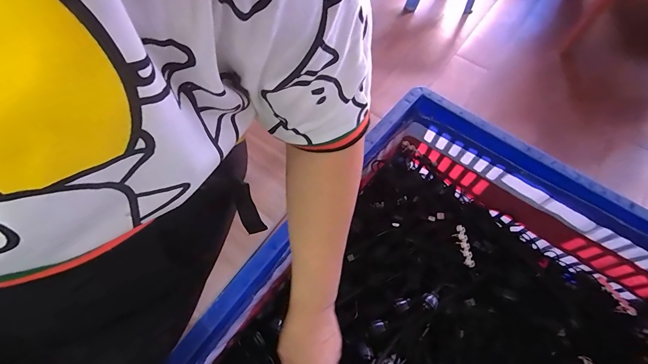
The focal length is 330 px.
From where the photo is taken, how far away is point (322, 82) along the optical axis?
0.224m

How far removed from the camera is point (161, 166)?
17.4 cm

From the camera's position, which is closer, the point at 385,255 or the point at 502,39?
the point at 385,255

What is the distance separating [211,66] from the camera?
0.161m

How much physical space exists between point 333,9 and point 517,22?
160.8 centimetres

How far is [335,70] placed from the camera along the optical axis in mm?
220

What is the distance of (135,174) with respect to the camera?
0.552 feet

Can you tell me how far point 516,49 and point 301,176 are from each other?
137.6 cm

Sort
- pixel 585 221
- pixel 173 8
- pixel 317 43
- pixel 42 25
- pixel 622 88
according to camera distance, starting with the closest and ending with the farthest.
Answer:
pixel 42 25 → pixel 173 8 → pixel 317 43 → pixel 585 221 → pixel 622 88

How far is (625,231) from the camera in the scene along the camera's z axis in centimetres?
53.5

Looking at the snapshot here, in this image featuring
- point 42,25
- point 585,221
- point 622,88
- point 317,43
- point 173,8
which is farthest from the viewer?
point 622,88

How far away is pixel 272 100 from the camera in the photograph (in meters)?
0.239

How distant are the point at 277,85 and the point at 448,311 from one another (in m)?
0.487

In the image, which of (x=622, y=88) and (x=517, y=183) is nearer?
(x=517, y=183)

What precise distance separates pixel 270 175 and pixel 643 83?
156.5cm

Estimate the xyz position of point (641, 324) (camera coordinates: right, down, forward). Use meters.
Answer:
(0.587, 0.263, 0.601)

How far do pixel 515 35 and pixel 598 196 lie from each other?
1.119 metres

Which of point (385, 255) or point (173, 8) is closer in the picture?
point (173, 8)

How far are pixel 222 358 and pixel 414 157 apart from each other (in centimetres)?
54.9

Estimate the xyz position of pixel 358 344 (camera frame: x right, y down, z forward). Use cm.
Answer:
(5.3, 25.2, 50.5)

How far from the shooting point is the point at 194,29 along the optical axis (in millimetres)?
139

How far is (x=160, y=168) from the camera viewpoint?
0.576ft

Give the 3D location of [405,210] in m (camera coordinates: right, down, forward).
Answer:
(0.158, 0.054, 0.629)
